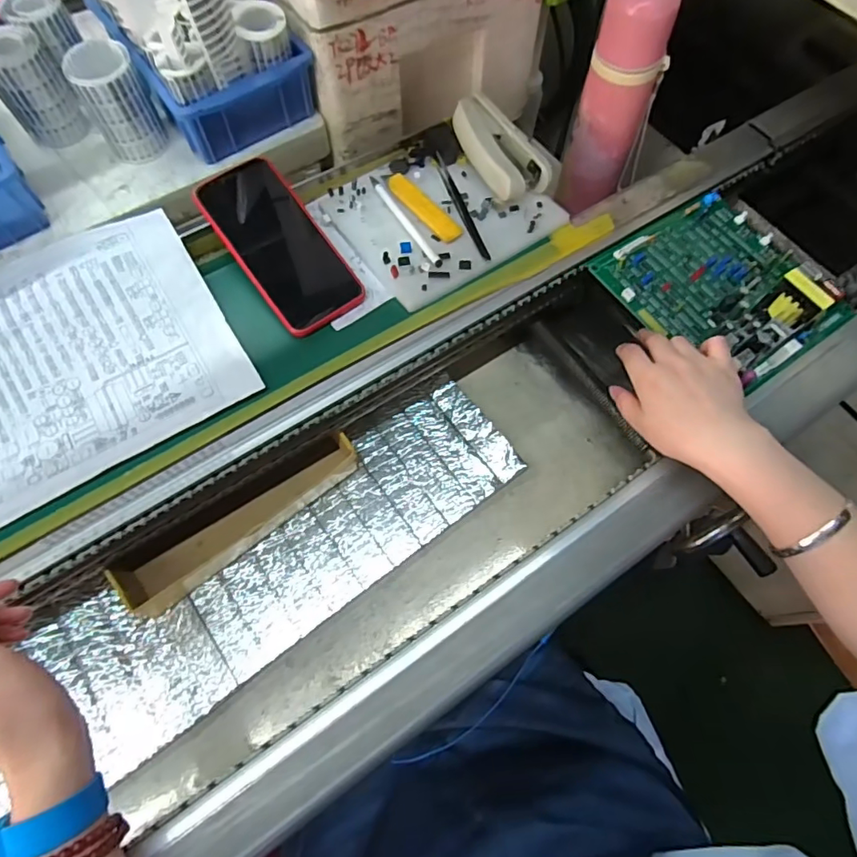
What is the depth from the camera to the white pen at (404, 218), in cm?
47.9
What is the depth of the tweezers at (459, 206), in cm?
48.4
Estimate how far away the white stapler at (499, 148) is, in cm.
49.9
